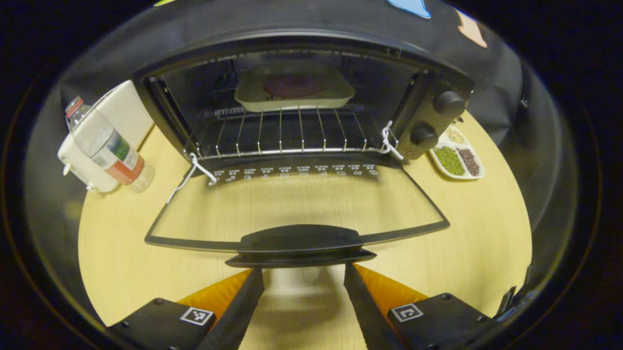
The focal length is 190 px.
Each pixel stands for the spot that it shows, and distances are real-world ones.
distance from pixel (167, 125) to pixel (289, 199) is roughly 18.0 cm
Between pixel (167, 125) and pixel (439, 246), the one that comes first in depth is pixel (167, 125).
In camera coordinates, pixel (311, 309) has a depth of 14.3 cm.
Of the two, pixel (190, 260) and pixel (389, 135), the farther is pixel (389, 135).
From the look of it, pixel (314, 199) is 21.6 cm from the camera.
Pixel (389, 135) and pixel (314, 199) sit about 13.4 cm from each other.
